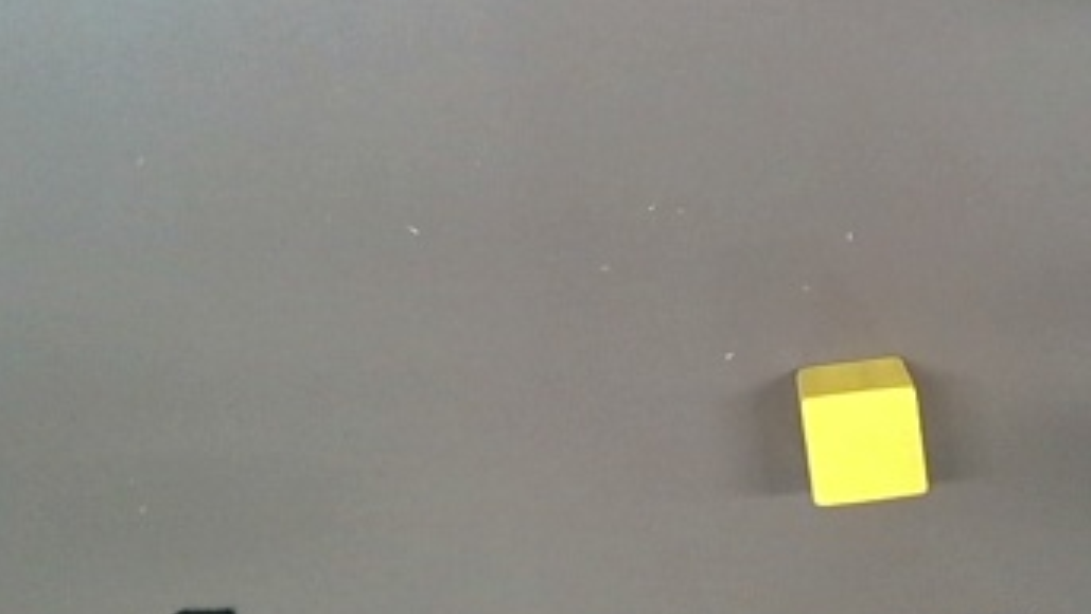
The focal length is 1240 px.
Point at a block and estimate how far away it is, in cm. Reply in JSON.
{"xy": [860, 431], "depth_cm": 52.4}
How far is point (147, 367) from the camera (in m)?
0.58
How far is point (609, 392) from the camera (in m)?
0.58
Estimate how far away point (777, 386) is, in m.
0.57
